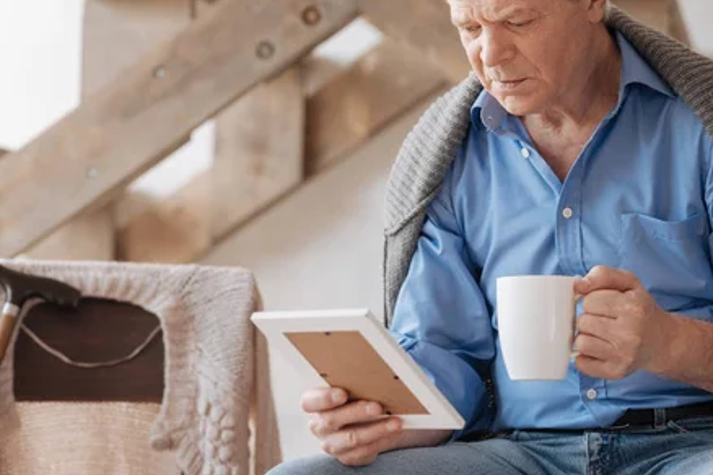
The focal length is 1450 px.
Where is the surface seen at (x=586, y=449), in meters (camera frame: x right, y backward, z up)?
(0.25, -1.58, -0.23)

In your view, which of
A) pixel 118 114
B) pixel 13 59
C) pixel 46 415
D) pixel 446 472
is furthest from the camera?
pixel 13 59

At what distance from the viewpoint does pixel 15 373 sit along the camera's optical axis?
2298mm

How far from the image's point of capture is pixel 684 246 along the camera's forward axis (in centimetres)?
161

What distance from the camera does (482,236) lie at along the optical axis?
175 centimetres

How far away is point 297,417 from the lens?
3196mm

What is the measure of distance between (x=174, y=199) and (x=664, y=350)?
2014 millimetres

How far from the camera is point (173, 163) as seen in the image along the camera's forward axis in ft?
11.0

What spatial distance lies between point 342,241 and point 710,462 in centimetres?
183

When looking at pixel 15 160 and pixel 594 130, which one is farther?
pixel 15 160

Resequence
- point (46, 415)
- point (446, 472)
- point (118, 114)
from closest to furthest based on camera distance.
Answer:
point (446, 472) → point (46, 415) → point (118, 114)

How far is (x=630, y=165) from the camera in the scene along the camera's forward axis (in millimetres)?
1673

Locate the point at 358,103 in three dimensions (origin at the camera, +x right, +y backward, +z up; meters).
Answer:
(0.01, -3.20, 0.30)

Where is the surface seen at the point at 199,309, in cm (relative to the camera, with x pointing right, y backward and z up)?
(-24, -225, -11)

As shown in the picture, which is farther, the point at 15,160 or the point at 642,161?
the point at 15,160

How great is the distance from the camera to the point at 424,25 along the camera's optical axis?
284cm

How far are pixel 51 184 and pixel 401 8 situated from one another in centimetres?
80

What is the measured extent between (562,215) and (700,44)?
5.16 ft

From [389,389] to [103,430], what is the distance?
1.02 metres

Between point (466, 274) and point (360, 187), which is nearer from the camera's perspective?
point (466, 274)

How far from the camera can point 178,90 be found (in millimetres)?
2932

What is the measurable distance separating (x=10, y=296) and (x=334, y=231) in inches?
44.7

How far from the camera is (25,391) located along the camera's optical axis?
7.56ft
